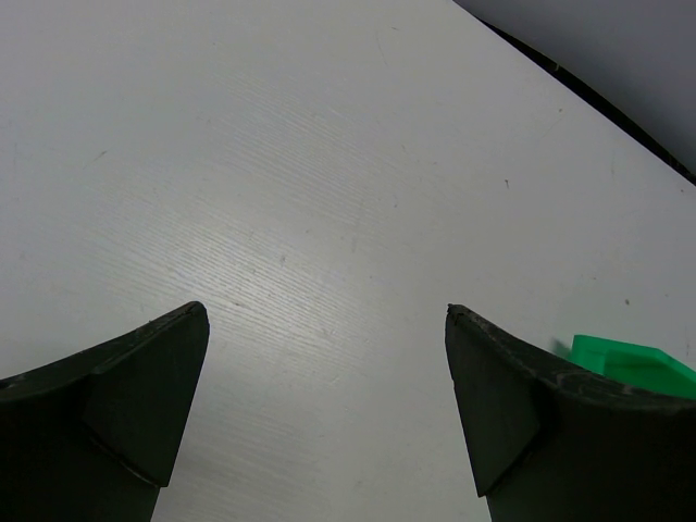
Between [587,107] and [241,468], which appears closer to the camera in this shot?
[241,468]

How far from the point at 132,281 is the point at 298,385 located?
0.146m

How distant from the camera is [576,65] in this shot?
1.753 ft

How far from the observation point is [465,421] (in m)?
0.125

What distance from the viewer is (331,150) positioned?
14.99 inches

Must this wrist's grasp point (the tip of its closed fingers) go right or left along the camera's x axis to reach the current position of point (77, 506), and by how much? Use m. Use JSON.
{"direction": "left", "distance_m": 0.044}

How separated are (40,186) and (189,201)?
0.324ft

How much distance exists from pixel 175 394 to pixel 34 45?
323 millimetres

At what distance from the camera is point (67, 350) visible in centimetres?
28.2

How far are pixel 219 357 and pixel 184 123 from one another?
185 millimetres

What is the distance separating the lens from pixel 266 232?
0.346 meters

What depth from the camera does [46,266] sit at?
11.26 inches

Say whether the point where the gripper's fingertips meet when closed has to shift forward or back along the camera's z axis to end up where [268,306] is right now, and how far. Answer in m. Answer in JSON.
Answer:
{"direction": "forward", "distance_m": 0.187}

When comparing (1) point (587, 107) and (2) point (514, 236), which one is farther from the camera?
(1) point (587, 107)

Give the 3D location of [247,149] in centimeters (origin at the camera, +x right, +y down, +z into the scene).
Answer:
(-7.6, -9.6, 35.3)

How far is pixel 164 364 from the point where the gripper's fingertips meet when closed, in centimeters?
5.6

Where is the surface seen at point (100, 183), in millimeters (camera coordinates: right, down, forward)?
(-174, -59, 308)

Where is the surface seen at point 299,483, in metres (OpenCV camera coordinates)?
(-0.030, 0.165, 0.321)

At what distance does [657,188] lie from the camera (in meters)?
0.546

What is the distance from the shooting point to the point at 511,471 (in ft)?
0.298

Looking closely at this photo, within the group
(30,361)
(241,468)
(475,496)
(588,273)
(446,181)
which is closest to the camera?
(30,361)

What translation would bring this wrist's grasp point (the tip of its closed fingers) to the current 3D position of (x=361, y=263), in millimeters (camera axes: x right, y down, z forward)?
(24, -18, 223)

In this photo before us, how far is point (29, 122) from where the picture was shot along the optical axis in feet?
0.977

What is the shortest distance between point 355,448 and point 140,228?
0.237 m

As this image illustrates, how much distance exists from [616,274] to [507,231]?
16.2 centimetres

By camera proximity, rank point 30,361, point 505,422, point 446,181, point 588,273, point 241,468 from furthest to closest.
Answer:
point 588,273
point 446,181
point 241,468
point 30,361
point 505,422
